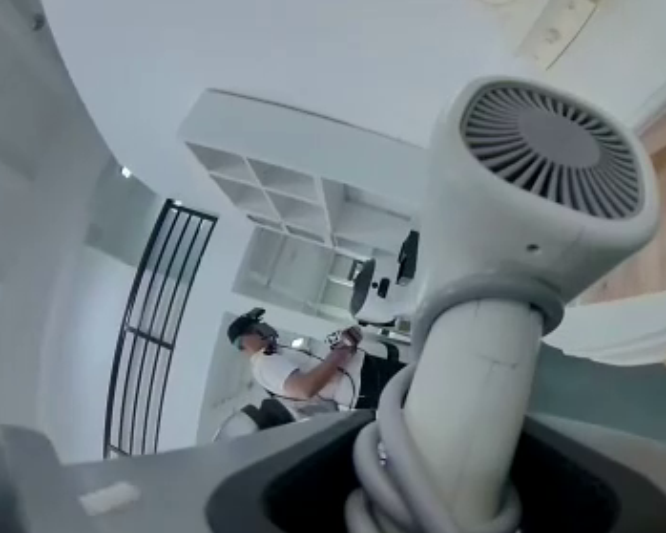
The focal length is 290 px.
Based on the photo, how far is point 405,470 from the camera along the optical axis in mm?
69

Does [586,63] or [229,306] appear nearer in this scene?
[586,63]

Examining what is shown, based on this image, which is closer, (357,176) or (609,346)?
(609,346)

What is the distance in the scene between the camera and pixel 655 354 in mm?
159

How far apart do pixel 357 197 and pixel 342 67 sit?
0.876 meters

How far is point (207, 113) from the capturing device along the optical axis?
44.46 inches

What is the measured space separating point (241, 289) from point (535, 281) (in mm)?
3171

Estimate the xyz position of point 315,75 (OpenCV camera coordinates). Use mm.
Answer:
(-90, -611, 872)

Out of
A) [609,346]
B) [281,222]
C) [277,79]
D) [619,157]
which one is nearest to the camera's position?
[619,157]

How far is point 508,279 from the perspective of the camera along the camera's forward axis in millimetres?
65

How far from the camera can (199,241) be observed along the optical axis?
3175 mm

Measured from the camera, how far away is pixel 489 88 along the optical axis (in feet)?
0.234

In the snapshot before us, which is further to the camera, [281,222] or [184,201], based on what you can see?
[184,201]

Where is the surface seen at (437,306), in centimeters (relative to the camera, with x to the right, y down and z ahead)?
(3.0, 1.2, 8.0)

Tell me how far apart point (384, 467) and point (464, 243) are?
7.0cm

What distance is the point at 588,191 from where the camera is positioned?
5.3 cm

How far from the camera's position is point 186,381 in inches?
107.66

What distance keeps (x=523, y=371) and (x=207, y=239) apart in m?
3.296

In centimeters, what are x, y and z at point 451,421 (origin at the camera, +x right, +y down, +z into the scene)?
(3.0, 4.3, 6.8)

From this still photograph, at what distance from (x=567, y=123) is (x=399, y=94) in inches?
35.34

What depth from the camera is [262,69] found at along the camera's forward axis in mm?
936

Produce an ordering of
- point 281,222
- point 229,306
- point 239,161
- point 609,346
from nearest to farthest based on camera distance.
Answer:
1. point 609,346
2. point 239,161
3. point 281,222
4. point 229,306
